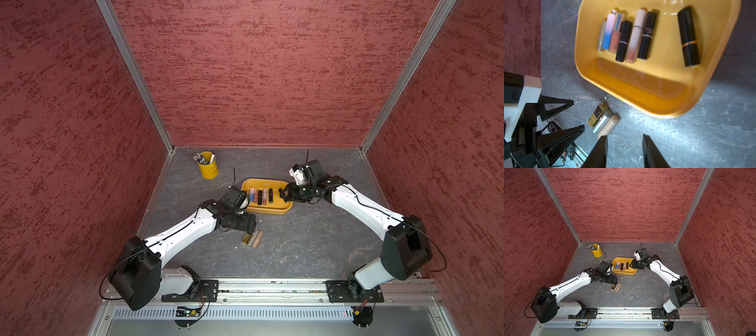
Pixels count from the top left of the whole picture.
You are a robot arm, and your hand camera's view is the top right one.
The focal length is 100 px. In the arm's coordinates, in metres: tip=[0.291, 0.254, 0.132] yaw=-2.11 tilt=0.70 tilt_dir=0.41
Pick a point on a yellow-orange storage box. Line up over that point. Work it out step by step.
Yellow-orange storage box: at (637, 104)
Going straight down, the gripper lands at: (659, 108)
Error right in the image ≈ -0.016 m
Error up in the image ≈ 0.019 m
Image right, in the arm's axes = (cos(yaw), sin(yaw)) = (cos(-2.11), sin(-2.11)) = (-0.513, -0.858)
Image up, in the arm's axes = (-sin(yaw), cos(yaw)) = (0.858, -0.513)
Move = error right × image right + error up × image up = -0.016 × (-0.513, -0.858) + 0.019 × (0.858, -0.513) = (0.025, 0.004) m
Target = tip + move = (0.291, 0.254) + (0.025, 0.004) = (0.316, 0.258) m
Distance to move = √(0.025² + 0.004²) = 0.025 m
Lined up already (within 0.02 m)? 0.025 ≥ 0.02, so no
